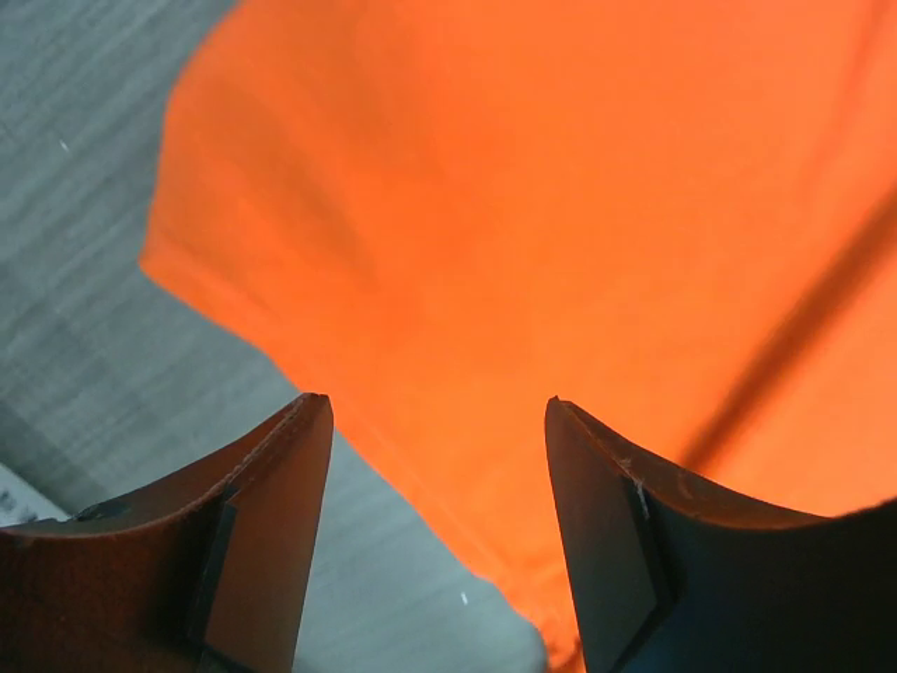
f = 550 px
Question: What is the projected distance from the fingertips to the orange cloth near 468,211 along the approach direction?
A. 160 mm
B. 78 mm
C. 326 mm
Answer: B

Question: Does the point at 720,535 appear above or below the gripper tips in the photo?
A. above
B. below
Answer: B

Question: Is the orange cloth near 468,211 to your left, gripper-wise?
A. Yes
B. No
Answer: B

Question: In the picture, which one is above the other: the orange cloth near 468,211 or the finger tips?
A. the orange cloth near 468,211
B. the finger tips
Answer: A

